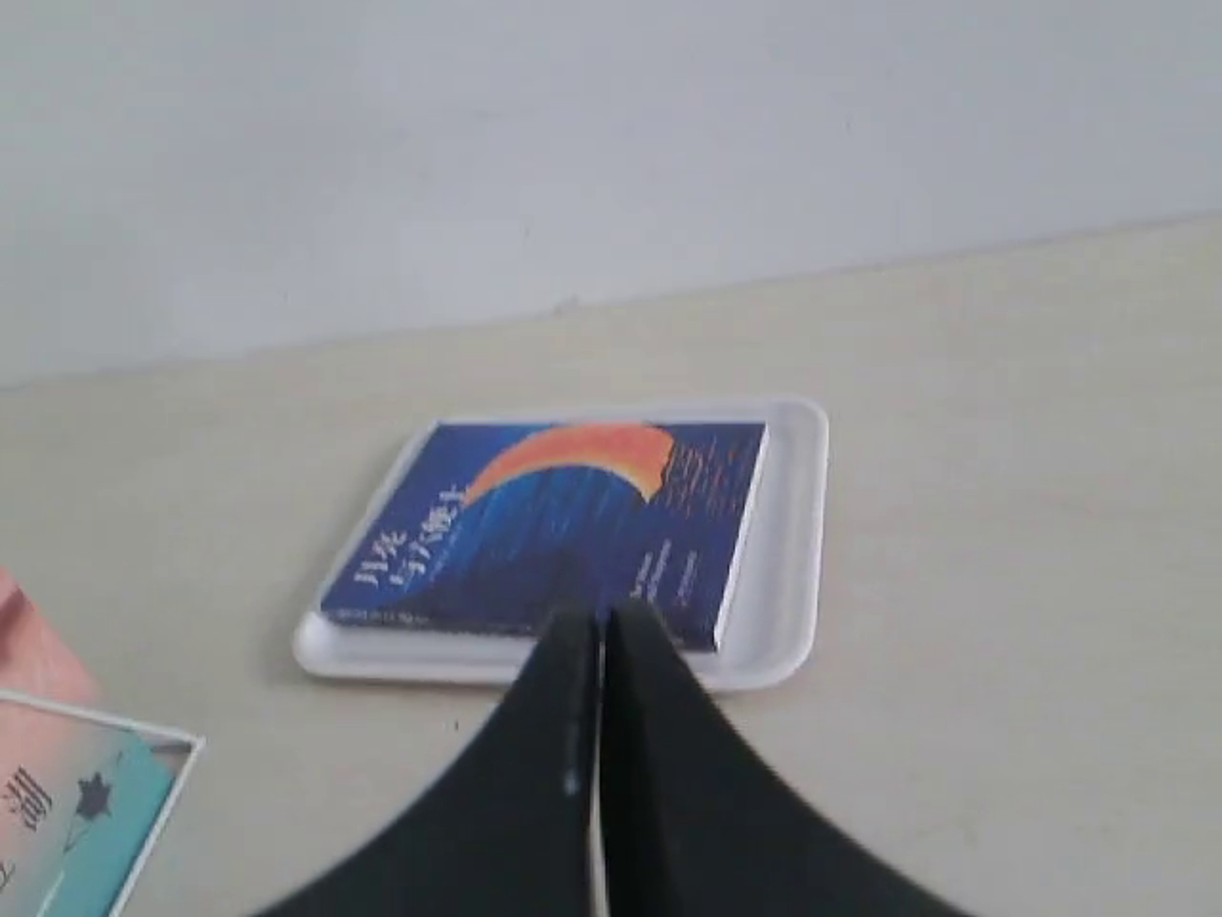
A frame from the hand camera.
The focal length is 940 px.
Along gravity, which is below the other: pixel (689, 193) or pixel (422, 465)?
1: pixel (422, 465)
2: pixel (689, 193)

1

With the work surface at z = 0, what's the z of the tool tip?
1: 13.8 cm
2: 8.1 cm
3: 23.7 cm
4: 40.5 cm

3

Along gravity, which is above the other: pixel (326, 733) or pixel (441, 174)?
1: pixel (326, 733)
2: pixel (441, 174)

2

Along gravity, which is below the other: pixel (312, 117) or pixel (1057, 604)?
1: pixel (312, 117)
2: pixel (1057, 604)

2

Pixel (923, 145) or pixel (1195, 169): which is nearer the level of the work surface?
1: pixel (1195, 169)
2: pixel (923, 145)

1

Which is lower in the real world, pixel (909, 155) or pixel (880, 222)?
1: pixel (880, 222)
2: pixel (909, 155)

1

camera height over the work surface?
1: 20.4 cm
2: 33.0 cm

2

